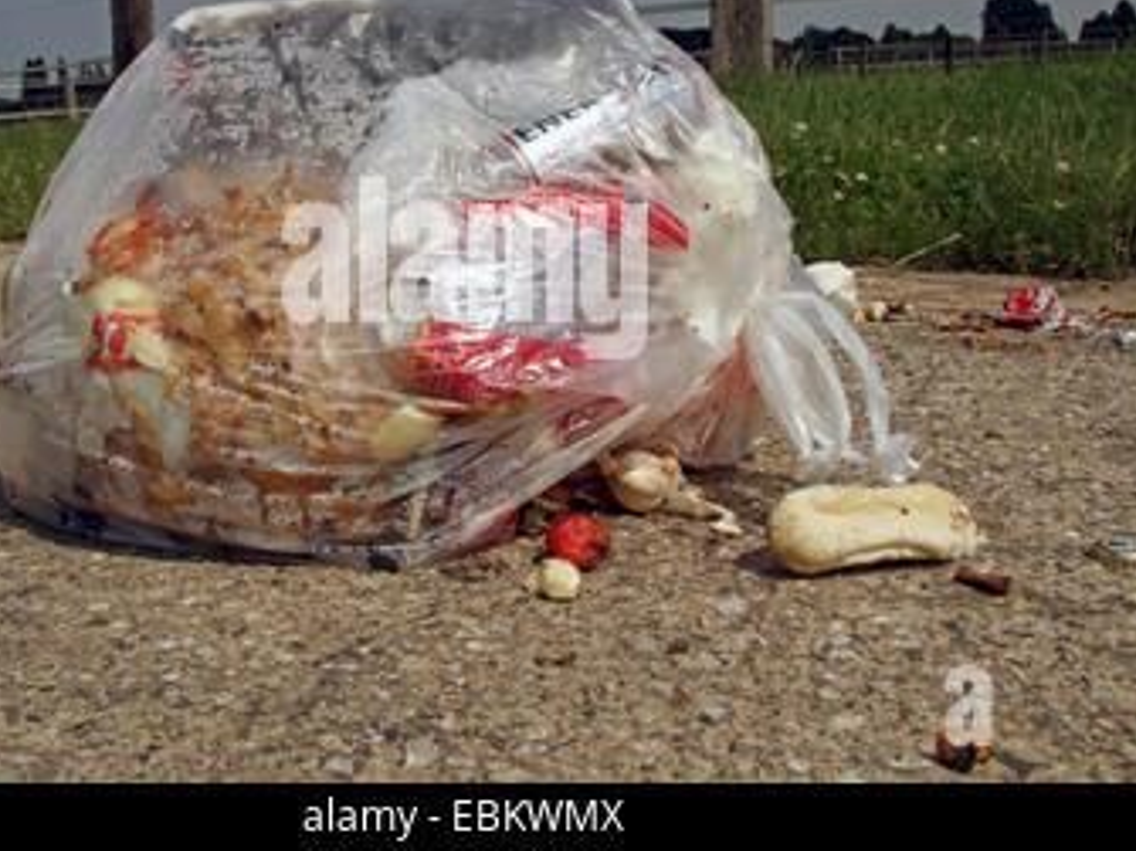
estimated width of the bag's plastic handle at (818,384): 7 cm
camera depth of the plastic wrapper at (401,279): 102 cm
estimated depth of the red packaging at (591,211): 107 cm
distance camera to the bread roll at (869,527): 102 cm
range the bread roll at (869,527) to the red packaging at (591,211): 24 cm
